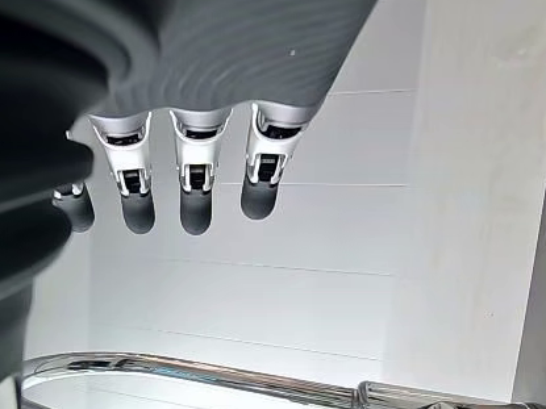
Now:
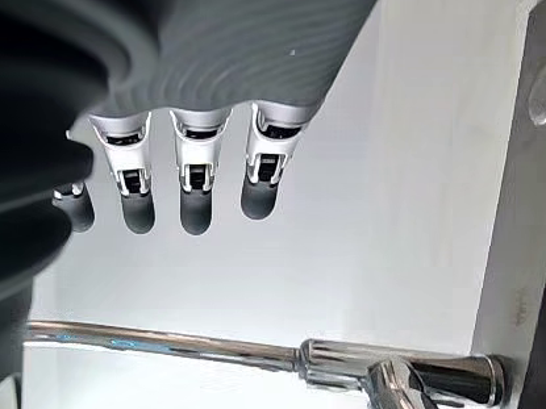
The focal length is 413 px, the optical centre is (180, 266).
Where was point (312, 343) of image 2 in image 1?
[368, 385]
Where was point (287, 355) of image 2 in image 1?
[345, 395]
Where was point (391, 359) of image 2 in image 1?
[440, 403]
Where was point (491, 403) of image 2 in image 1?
out of view
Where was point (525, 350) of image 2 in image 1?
out of view
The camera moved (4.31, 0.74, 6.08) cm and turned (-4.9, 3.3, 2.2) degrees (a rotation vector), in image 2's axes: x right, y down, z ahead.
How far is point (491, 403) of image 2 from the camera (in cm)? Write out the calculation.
Match in image 1: out of view, so can't triangulate
Estimated depth ≈ 28.3 cm
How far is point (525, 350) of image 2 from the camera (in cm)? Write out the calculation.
Match in image 1: out of view, so can't triangulate
Estimated depth ≈ 27.6 cm
